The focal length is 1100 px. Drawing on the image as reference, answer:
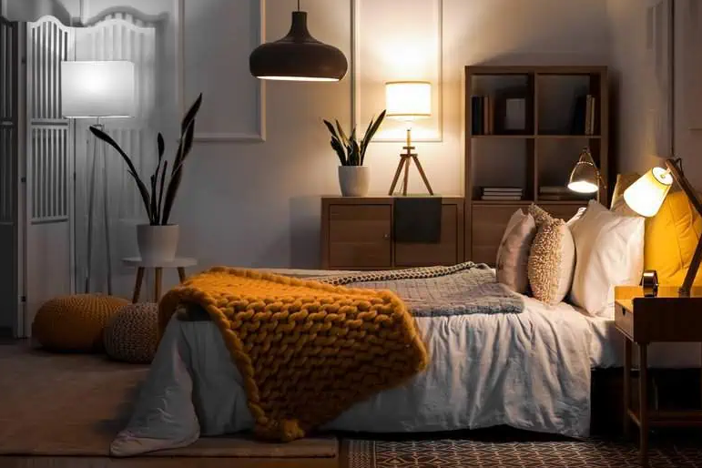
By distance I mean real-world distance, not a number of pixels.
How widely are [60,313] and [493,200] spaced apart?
8.51 feet

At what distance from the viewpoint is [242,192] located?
7095mm

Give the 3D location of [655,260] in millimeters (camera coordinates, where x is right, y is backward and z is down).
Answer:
(1223, -4426, 108)

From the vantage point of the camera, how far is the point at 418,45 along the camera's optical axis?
22.9 ft

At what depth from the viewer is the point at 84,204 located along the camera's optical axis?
7.06 meters

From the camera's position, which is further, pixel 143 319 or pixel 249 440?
pixel 143 319

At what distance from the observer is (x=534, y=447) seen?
4.17 metres

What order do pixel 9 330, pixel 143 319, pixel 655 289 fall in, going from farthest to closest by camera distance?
pixel 9 330 → pixel 143 319 → pixel 655 289

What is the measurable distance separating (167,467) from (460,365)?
1.16 metres

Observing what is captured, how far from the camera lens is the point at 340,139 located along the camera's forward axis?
7.00 metres

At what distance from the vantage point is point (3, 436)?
4.26 metres

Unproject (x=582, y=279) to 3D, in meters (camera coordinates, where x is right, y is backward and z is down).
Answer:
(0.95, -4.52, 0.19)

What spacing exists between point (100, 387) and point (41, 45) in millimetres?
2556

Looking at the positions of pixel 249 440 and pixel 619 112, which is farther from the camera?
pixel 619 112

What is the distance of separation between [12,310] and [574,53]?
12.6ft

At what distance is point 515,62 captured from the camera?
22.8ft

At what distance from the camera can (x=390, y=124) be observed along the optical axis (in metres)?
7.01

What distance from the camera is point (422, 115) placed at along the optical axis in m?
6.69

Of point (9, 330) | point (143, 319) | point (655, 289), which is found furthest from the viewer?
point (9, 330)

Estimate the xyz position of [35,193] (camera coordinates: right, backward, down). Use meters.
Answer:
(-1.91, -6.66, -0.25)

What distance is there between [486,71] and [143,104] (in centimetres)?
220

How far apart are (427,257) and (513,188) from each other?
72 centimetres
